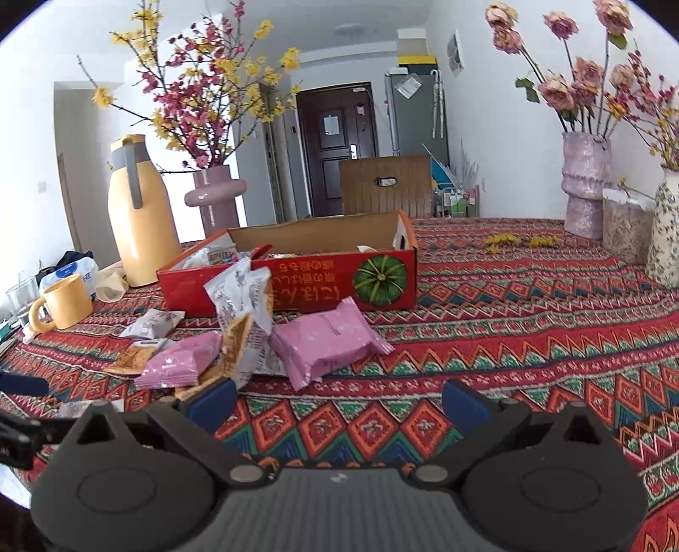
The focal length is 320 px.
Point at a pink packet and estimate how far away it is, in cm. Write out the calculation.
Position in the image: (317, 344)
Endpoints: (282, 359), (369, 325)
Size in pixels = √((369 - 282)² + (359 - 325)²) = 93 px
Physical size ≈ 8.0 cm
Distance = focal length × physical size / size in pixels = 320 × 8.0 / 93 = 27.5 cm
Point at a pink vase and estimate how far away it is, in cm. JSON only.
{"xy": [215, 190], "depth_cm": 61.4}
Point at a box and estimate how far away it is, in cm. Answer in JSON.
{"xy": [329, 269], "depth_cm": 33.0}
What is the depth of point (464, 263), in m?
0.451
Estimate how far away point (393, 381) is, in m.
0.241
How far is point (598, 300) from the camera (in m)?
0.299
